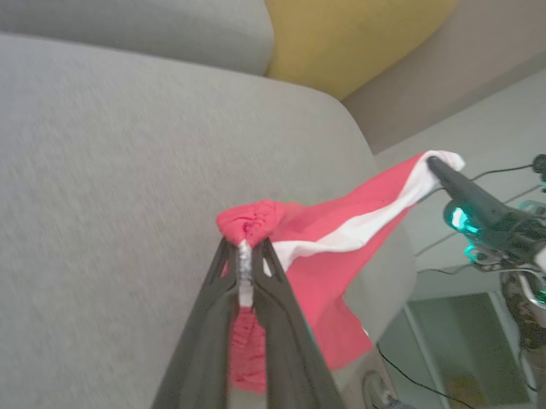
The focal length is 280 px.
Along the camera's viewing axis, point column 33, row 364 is 15.6 centimetres out.
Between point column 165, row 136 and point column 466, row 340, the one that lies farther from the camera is point column 466, row 340.
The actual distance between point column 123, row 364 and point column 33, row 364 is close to 5.8 centimetres.
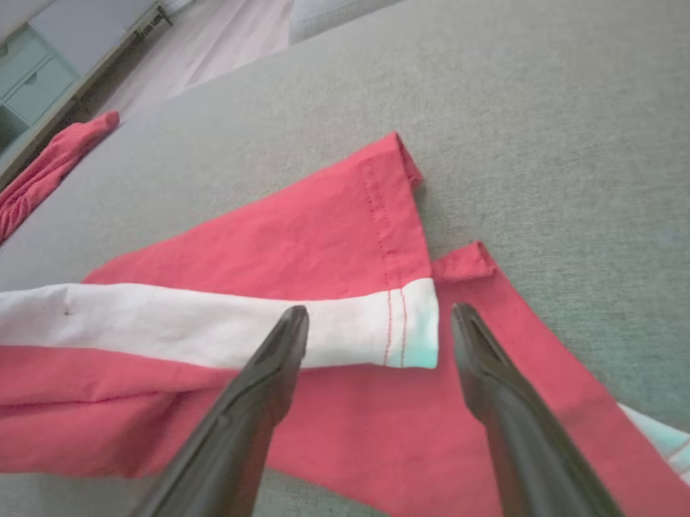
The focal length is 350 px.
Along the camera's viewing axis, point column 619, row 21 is 19.5 centimetres out.
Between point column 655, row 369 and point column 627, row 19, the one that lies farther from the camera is point column 627, row 19.
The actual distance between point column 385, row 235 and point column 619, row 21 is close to 19.6 centimetres.
